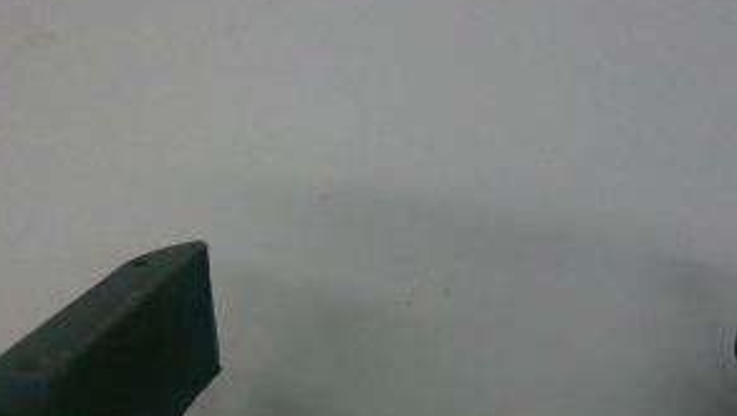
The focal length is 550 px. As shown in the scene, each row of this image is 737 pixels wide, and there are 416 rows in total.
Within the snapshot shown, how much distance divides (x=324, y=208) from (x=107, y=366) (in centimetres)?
6.9

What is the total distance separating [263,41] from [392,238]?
0.248ft

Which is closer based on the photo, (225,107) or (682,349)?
(682,349)

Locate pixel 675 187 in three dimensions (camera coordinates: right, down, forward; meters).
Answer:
(0.071, -0.005, 0.120)

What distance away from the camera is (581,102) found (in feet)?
0.45

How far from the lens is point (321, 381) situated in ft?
0.35

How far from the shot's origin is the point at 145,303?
2.81 inches

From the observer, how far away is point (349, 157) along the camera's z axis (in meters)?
0.14

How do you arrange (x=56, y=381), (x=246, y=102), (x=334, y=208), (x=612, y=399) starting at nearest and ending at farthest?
(x=56, y=381) < (x=612, y=399) < (x=334, y=208) < (x=246, y=102)

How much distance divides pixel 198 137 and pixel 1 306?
0.06m

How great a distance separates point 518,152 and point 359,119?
1.61 inches

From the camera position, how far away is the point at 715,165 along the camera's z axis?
0.12 m

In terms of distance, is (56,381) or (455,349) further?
(455,349)

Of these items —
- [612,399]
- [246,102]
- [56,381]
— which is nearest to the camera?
[56,381]

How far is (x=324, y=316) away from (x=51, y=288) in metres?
0.06

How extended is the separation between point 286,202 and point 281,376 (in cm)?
4.1

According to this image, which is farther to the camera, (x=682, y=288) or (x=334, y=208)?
(x=334, y=208)

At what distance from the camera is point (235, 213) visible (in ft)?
0.43

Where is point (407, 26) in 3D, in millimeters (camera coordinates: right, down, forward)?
(12, -52, 158)

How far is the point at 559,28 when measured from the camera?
0.15 m

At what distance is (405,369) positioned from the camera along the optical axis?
106mm

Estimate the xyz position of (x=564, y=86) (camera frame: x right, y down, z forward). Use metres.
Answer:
(0.051, -0.032, 0.140)

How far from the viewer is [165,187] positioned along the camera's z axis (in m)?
0.14
